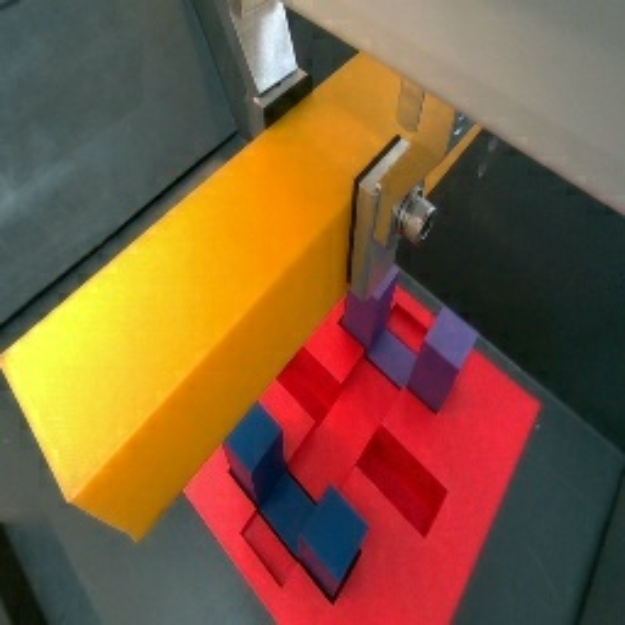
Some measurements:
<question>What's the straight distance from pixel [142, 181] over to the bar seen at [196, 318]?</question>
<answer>17.4 in</answer>
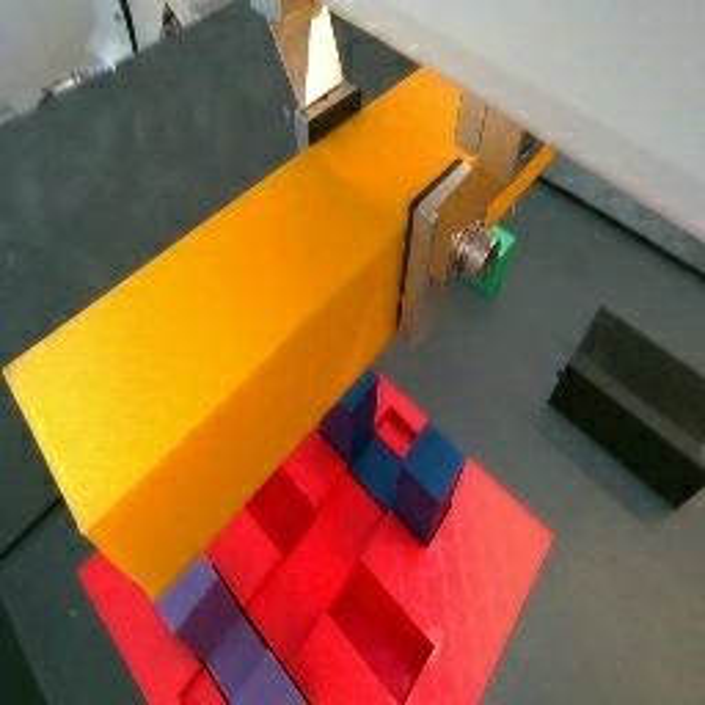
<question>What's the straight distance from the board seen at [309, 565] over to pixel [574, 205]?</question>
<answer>18.5 in</answer>
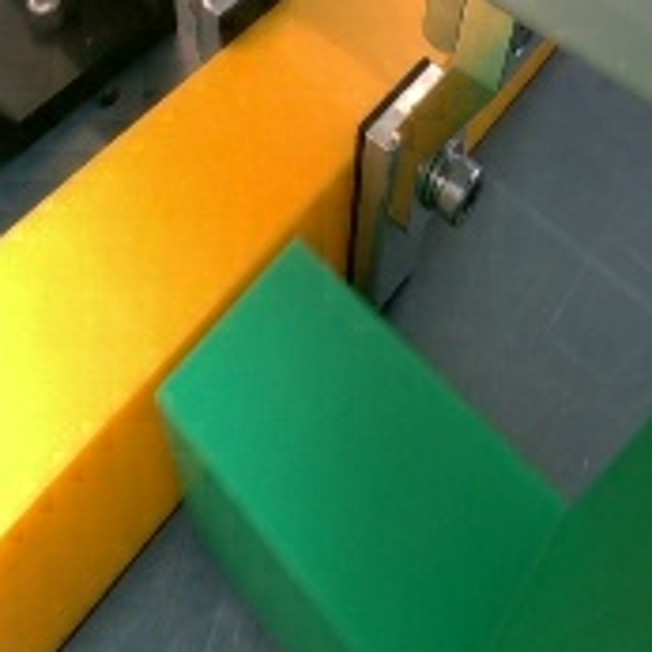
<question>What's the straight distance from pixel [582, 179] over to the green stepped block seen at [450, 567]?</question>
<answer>4.8 in</answer>
